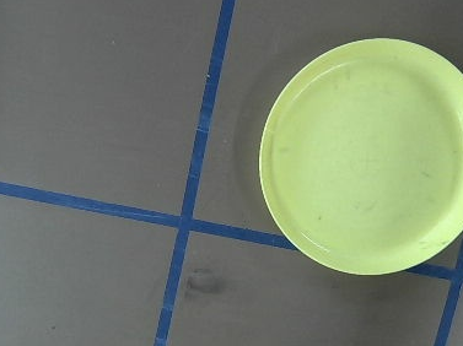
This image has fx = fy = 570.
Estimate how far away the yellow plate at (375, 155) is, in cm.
43.8
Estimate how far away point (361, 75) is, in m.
0.453
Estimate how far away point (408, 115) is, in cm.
45.8
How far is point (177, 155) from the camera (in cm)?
46.6
